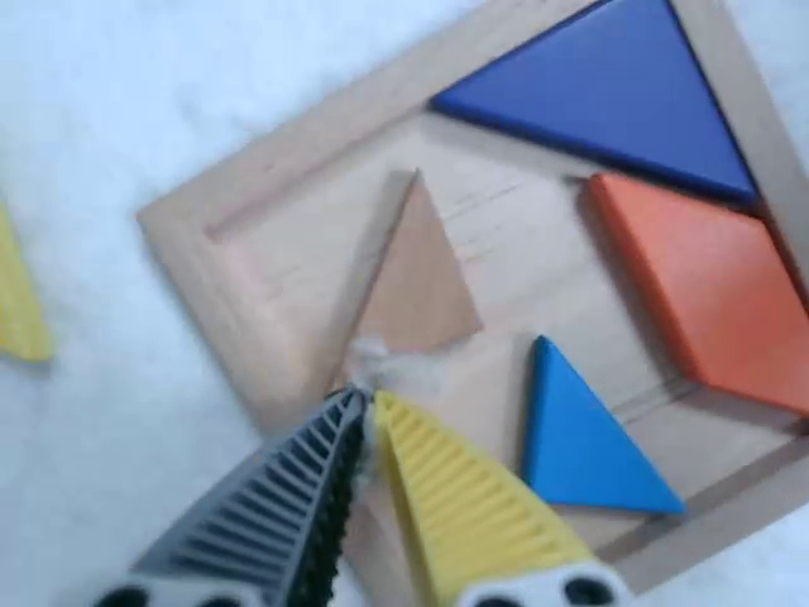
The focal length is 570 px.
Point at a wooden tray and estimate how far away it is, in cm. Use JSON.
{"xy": [214, 273], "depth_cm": 11.5}
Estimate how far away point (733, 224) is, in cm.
11.2
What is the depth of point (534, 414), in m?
0.122
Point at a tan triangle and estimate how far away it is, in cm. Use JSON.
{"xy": [416, 285], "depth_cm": 11.9}
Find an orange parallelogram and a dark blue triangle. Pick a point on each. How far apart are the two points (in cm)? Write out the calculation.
Orange parallelogram: at (708, 297), depth ≈ 11.4 cm
Dark blue triangle: at (608, 95), depth ≈ 11.0 cm
Difference in the image plane ≈ 4.4 cm
Depth difference = 11.4 − 11.0 = 0.4 cm
Distance = √(difference in the image plane² + depth difference²) = √(4.4² + 0.4²) = 4.4 cm
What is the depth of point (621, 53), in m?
0.109
